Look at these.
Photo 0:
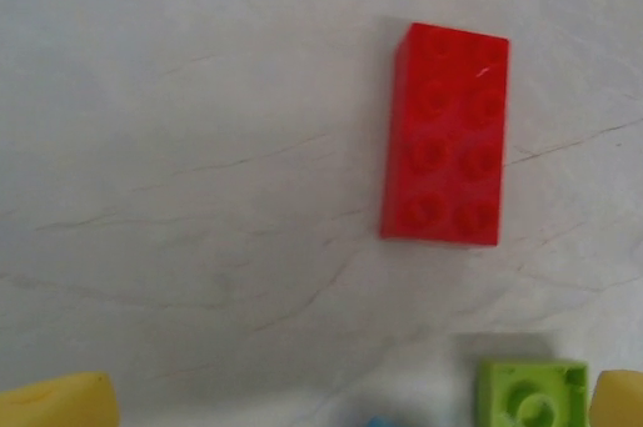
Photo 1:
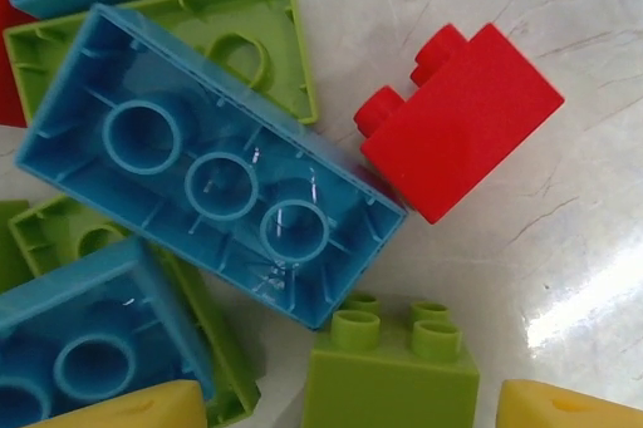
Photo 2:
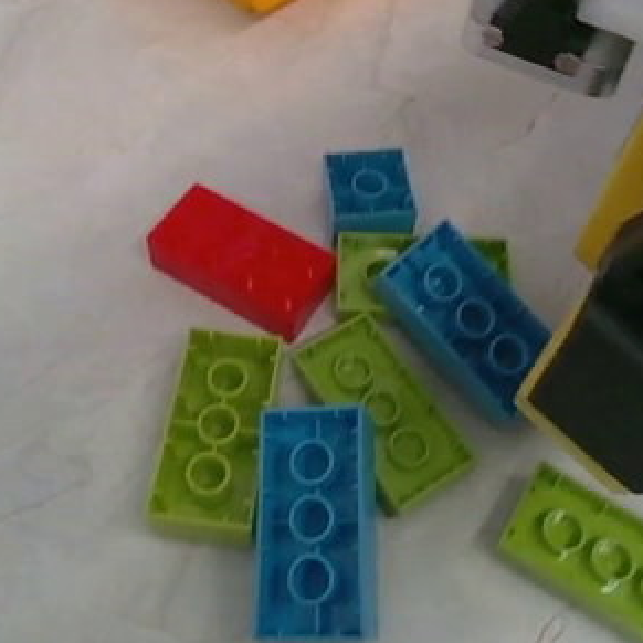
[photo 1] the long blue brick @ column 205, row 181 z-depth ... 4 inches
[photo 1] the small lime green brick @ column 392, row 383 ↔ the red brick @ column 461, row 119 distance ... 2 inches
